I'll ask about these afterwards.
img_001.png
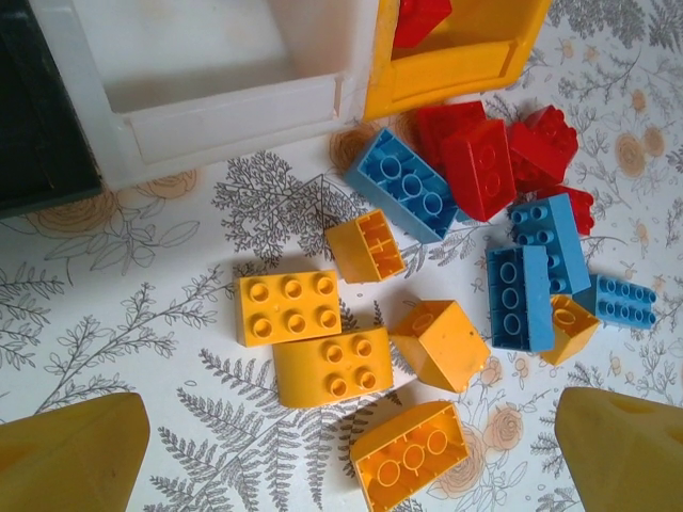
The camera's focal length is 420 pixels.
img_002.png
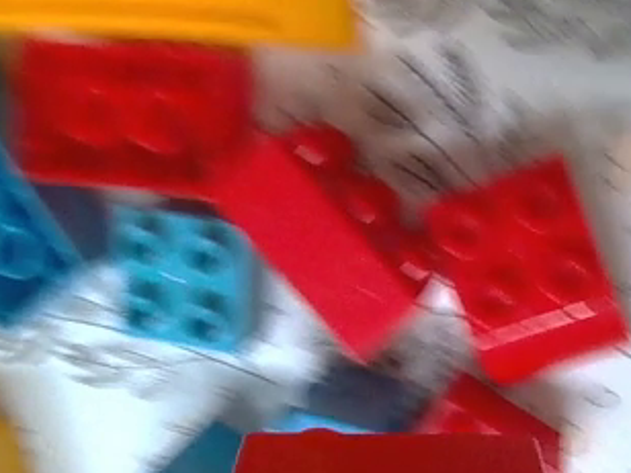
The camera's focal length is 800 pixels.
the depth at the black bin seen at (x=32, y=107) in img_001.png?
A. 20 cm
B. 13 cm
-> B
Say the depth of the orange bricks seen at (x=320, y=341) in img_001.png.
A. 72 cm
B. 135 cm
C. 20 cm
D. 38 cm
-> C
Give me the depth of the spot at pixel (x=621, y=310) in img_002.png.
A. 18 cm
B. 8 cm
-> A
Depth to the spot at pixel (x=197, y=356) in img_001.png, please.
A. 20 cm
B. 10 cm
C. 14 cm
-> A
